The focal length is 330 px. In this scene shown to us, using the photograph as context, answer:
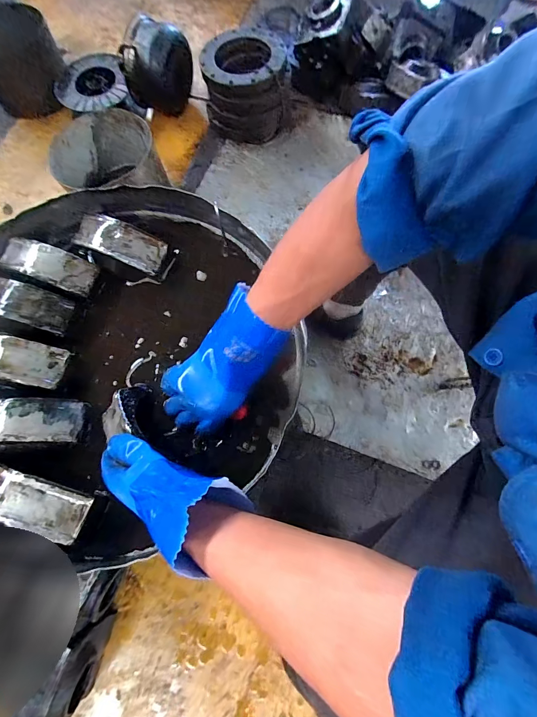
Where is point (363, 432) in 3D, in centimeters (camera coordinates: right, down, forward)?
(23.3, 18.2, 81.3)

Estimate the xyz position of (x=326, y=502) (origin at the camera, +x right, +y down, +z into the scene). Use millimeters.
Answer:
(132, 328, 752)

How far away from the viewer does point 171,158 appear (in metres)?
1.18

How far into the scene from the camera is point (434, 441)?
80.5 cm

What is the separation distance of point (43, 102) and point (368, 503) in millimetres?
1662

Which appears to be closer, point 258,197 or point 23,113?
point 258,197

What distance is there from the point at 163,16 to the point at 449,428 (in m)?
1.86

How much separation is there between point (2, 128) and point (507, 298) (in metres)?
1.66

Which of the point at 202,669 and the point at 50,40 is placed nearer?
the point at 202,669

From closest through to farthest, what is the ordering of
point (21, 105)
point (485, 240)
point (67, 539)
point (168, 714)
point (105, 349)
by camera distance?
point (485, 240) < point (67, 539) < point (105, 349) < point (168, 714) < point (21, 105)

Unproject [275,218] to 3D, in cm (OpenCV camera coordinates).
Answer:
(2.1, -43.1, 102.1)

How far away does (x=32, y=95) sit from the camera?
45.16 inches

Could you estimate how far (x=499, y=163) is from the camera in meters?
0.19

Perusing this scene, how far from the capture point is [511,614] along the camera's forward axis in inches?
7.94

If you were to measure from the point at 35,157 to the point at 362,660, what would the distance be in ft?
4.97

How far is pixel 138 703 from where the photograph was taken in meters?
0.69

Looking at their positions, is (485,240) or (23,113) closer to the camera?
(485,240)

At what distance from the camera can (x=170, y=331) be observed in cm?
54.4

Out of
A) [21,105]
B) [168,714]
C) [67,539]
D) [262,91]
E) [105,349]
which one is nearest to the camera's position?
[67,539]

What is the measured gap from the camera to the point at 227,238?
591 mm

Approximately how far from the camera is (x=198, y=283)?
57.6 centimetres

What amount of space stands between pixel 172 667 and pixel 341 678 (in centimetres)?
71.9

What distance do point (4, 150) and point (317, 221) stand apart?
4.615 ft
